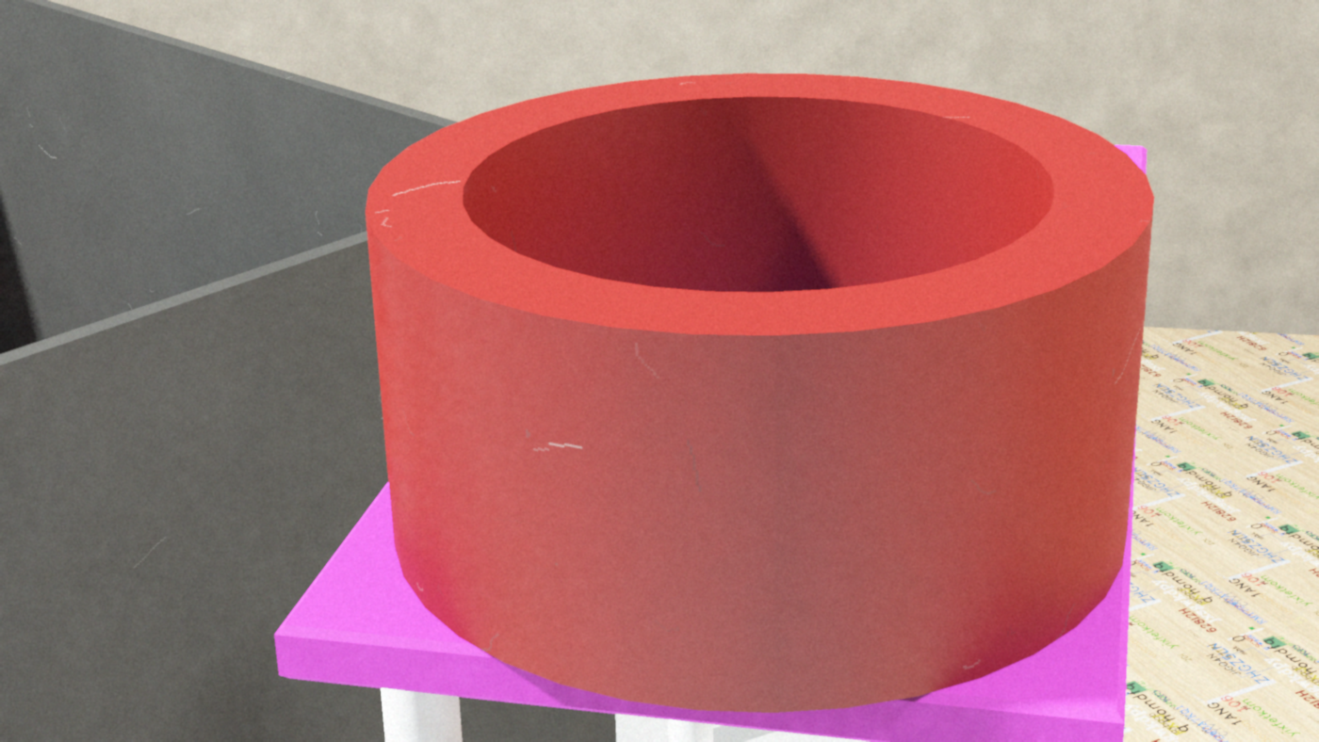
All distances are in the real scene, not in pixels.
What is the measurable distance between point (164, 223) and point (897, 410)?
2.060ft

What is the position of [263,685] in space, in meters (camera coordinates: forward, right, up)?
(0.590, -0.113, -0.090)

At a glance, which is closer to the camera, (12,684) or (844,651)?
(844,651)

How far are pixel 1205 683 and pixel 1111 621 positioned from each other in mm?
2000

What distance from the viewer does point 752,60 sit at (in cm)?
297.2

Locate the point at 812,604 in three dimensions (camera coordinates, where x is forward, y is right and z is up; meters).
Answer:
(0.235, 0.017, -0.027)

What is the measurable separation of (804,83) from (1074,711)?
0.109 meters

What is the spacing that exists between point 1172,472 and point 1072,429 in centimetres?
244.1

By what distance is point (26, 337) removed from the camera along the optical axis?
36.57 inches

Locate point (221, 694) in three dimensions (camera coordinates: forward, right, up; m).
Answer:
(0.580, -0.123, -0.091)

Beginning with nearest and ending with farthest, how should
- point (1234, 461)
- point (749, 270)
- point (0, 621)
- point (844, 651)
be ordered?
point (844, 651) < point (749, 270) < point (0, 621) < point (1234, 461)

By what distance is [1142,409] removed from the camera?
277.6cm

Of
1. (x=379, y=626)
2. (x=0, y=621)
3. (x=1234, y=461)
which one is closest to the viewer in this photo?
(x=379, y=626)

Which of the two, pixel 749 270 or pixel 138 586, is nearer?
pixel 749 270

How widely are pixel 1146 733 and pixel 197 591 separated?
1671 millimetres

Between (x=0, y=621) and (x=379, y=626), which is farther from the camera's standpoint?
(x=0, y=621)

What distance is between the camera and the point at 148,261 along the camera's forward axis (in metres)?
0.830

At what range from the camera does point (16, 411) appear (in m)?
0.506

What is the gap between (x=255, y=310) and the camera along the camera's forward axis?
1.809ft

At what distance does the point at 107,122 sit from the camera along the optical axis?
32.20 inches

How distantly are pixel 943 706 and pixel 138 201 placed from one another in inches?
24.98

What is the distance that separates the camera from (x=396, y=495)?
10.52 inches

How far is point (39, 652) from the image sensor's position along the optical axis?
1.742ft
